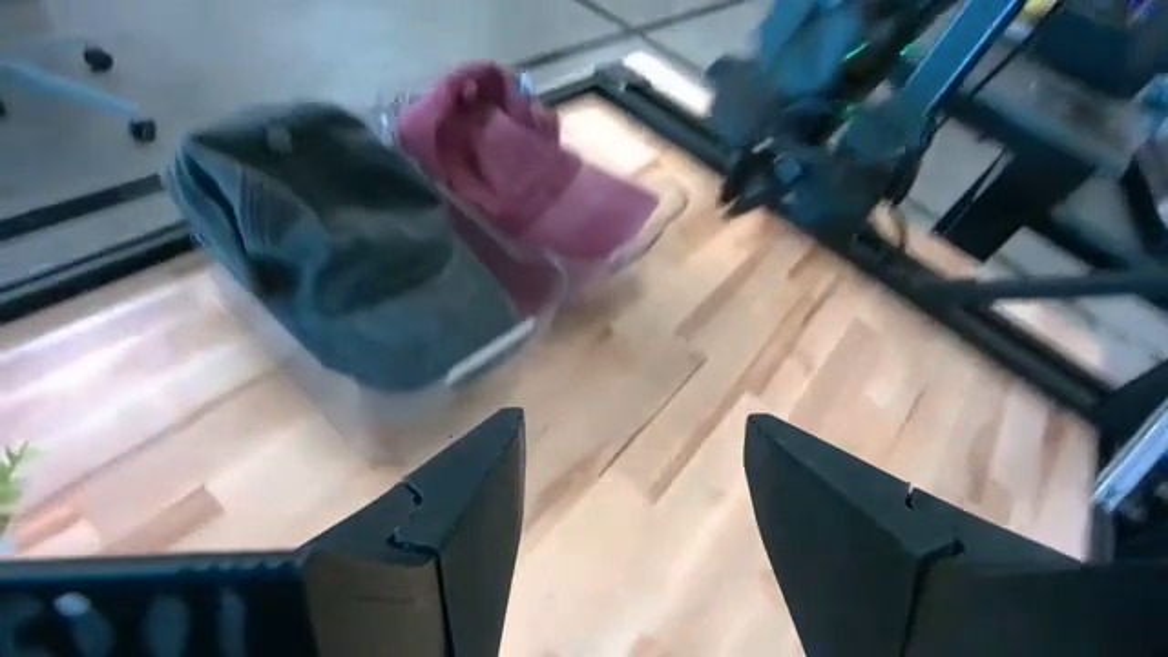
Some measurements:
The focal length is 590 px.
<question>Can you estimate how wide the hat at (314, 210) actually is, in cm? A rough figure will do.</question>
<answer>14</answer>
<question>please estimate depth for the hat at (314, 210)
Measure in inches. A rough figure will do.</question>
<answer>14</answer>
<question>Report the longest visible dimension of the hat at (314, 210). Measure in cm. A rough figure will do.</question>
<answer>20</answer>
